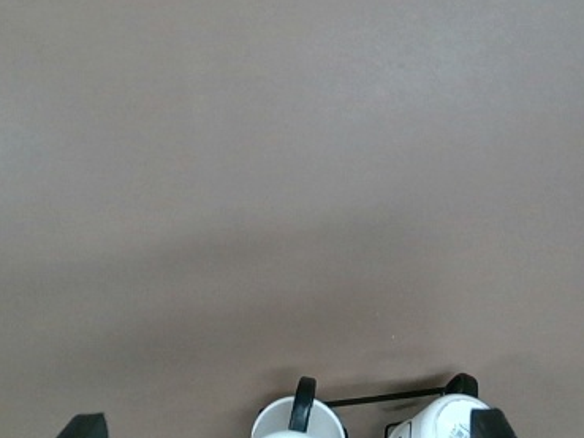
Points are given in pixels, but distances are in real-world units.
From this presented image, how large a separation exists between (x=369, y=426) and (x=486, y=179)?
0.974 ft

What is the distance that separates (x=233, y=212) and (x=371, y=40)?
0.749 feet

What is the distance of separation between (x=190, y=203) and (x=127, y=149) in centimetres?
8.7

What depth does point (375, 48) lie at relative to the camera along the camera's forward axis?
0.613 m

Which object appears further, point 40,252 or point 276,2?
point 40,252

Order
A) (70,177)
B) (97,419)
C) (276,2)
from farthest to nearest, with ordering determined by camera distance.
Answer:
(70,177) > (276,2) > (97,419)

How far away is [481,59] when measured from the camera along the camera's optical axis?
23.81 inches

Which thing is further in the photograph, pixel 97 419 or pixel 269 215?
pixel 269 215

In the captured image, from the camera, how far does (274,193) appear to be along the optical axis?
64.5cm

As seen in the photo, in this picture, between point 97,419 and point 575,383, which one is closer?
point 97,419

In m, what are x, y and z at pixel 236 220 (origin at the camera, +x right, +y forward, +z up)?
(-0.058, 0.653, -0.001)

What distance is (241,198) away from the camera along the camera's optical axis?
0.649 metres

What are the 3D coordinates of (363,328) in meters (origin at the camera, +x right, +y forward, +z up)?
(0.077, 0.659, -0.117)

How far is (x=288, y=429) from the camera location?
549 mm

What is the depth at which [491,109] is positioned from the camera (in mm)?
611

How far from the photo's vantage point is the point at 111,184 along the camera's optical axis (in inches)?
25.99

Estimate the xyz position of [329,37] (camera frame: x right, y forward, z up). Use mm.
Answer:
(39, 616, 185)

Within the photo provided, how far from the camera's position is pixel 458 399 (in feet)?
1.745

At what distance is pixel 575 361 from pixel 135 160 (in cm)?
51.5

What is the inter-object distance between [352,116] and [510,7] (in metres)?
0.193

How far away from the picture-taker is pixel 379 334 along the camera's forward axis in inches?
25.90

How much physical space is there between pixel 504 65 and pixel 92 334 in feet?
1.715

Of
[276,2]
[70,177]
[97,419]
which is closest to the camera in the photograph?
[97,419]
